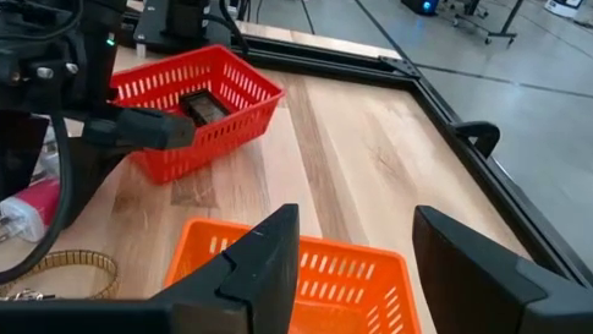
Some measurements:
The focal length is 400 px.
lens-to-orange bin located at 344,327 distance (cm):
29.0
deeper of point 248,148 and point 15,262:
point 248,148
distance camera to point 117,247 (cm):
30.3
measured distance the orange bin located at 344,327 to point 37,208 (cm):
22.7
point 358,14 depth (from camera) (cm):
414.3
Euclidean distance point 303,118 to point 426,87 (cm):
25.6
point 303,118 range from camera (cm):
51.0
